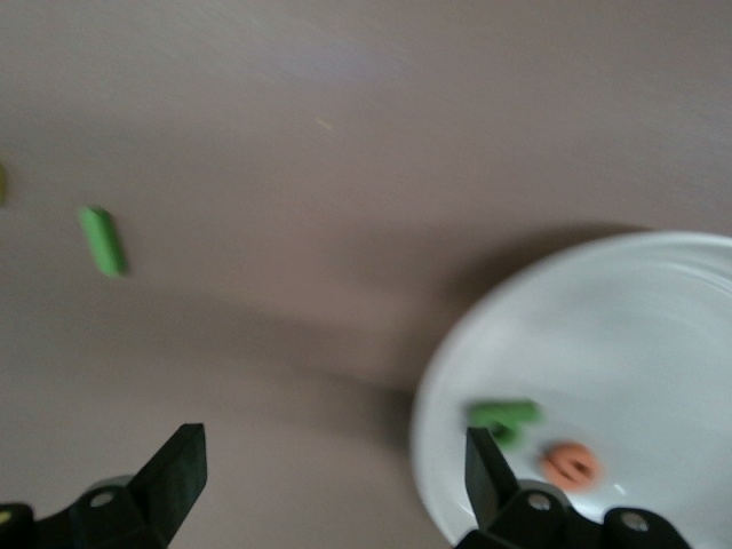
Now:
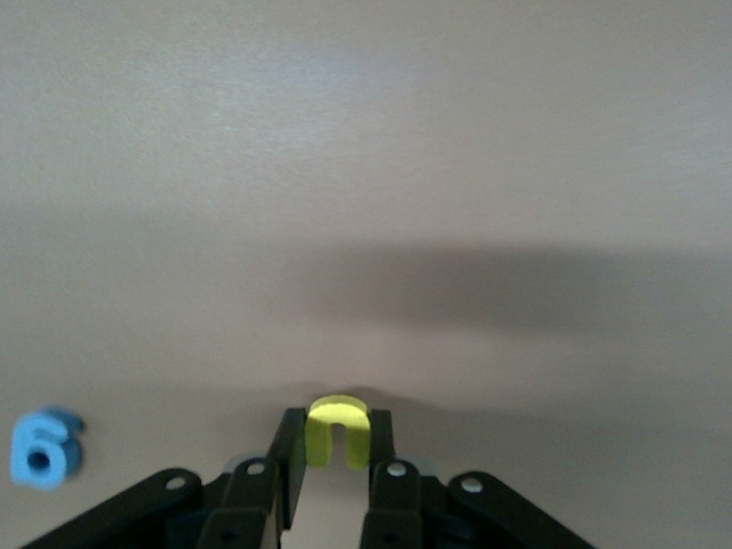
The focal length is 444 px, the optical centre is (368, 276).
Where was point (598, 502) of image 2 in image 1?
[169, 292]
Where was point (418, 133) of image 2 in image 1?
out of view
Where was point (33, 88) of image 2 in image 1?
out of view
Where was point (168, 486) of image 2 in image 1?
on the gripper
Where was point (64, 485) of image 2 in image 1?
out of view
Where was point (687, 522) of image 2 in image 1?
[235, 317]
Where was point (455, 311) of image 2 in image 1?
[47, 109]
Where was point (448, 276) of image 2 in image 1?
[38, 76]
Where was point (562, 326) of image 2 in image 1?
[129, 135]
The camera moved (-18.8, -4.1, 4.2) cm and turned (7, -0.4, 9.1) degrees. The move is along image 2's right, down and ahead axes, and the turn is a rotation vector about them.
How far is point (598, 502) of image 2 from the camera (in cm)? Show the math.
Same point in image 1: (169, 292)
Lens distortion: small
Corrected for the turn = (169, 292) rotated by (-7, 0.4, -9.1) degrees = (179, 378)
Parallax in x = 179 - 598 = -419 px
Pixels from centre = 179 - 368 = -189 px
Depth = (focal length · move right - pixels from centre · move ahead) / parallax = (444 · (-18.8) - (-189) · 4.2) / (-419) = (-8347.2 - (-793.8)) / (-419) = -7553.4 / (-419) = 18.0 cm
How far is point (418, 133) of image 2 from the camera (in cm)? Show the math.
Same point in image 1: out of view, so can't triangulate
Depth ≈ 15.7 cm
